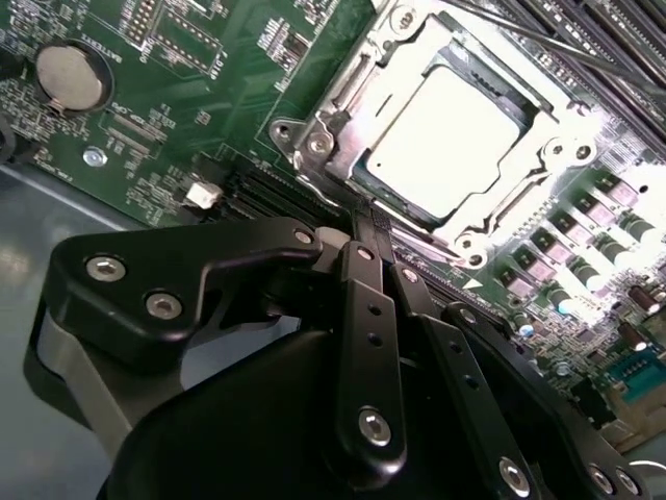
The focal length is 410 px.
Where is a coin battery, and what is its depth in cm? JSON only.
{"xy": [71, 75], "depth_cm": 13.0}
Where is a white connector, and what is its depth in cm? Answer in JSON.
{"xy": [203, 193], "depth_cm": 13.8}
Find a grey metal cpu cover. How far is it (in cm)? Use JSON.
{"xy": [344, 89], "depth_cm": 13.3}
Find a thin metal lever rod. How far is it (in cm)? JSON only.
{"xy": [541, 39], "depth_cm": 12.8}
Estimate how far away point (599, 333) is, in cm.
19.4
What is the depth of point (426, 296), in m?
0.12
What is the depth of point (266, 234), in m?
0.11
